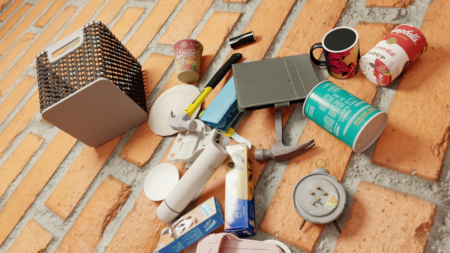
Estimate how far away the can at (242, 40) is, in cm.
101.0
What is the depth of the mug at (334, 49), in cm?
79.8
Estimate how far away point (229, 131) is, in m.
0.855
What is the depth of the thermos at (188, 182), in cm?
76.0
